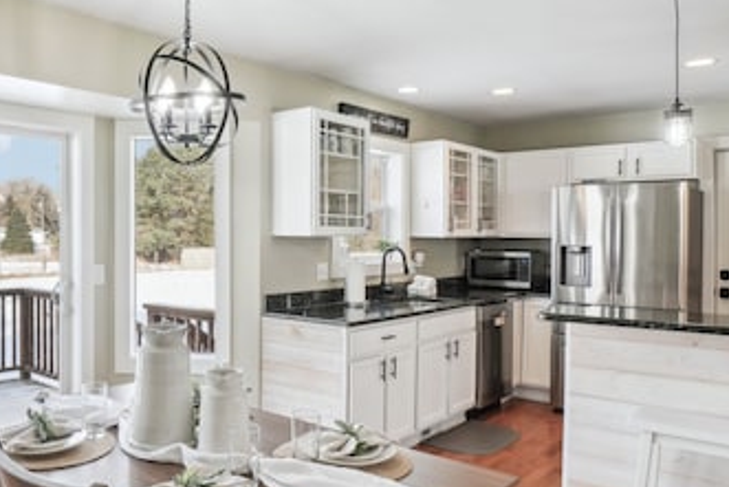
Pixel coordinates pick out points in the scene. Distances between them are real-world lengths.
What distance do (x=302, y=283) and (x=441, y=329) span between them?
1.02 meters

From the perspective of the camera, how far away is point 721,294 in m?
5.58

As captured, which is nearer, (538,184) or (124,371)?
(124,371)

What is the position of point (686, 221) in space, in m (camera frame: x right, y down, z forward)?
(2.15, -0.15, 4.98)

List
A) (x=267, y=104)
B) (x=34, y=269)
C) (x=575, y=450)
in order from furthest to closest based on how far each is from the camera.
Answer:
(x=267, y=104) > (x=34, y=269) > (x=575, y=450)

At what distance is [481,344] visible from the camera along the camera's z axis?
522 centimetres

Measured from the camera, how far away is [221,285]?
3.99 meters

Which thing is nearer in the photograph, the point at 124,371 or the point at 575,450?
the point at 575,450

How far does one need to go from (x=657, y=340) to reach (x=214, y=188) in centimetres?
254

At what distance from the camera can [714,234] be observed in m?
5.60

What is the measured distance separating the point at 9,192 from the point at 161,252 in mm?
962

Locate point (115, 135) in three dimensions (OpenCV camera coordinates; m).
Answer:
(-1.50, -0.65, 3.68)

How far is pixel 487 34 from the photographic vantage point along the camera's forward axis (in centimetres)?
372

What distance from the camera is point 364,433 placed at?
1814 millimetres

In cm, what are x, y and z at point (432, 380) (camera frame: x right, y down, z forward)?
(42, 92, 454)

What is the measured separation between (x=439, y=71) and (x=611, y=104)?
1970 mm

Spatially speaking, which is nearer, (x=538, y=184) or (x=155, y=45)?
(x=155, y=45)

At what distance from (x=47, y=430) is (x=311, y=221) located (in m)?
2.45

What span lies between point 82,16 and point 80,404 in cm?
198

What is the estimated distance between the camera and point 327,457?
172 centimetres

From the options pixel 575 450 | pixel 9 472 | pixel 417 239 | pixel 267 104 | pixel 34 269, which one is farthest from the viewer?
pixel 417 239

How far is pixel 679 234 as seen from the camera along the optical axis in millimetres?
4969

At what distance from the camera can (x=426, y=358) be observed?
4.46 metres
